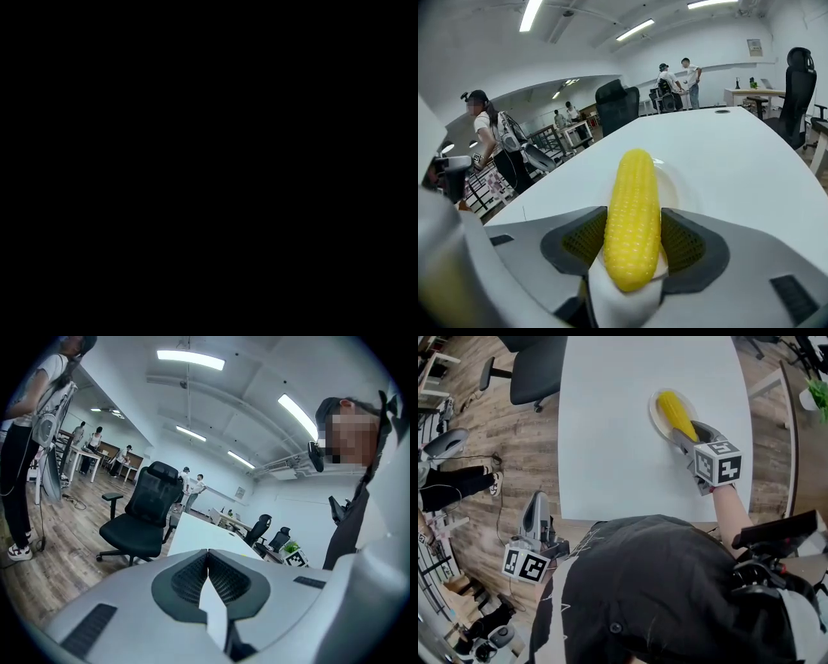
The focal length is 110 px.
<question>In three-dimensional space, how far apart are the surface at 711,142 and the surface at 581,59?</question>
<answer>About 15.3 feet</answer>
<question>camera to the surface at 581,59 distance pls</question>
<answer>About 9.4 feet</answer>
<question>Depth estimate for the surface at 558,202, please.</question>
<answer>About 0.7 feet</answer>
